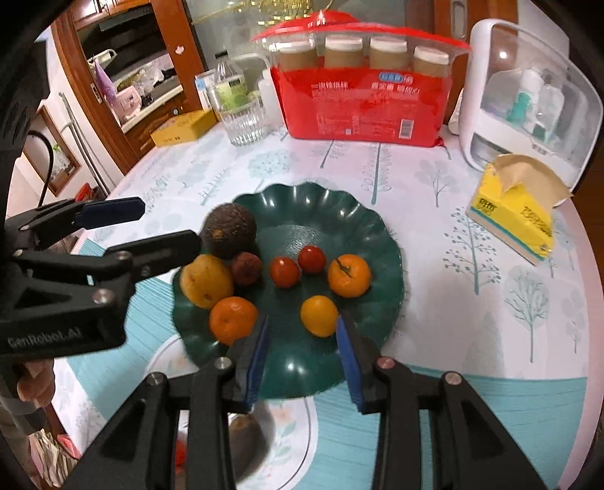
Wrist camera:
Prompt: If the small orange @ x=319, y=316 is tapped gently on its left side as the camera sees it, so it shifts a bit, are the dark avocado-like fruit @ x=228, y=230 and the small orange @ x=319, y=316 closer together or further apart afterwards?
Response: Further apart

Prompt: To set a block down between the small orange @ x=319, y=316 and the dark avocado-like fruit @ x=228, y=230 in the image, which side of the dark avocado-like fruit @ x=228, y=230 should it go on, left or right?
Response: Right

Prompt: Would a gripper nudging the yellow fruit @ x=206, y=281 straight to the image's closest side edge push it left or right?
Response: Left

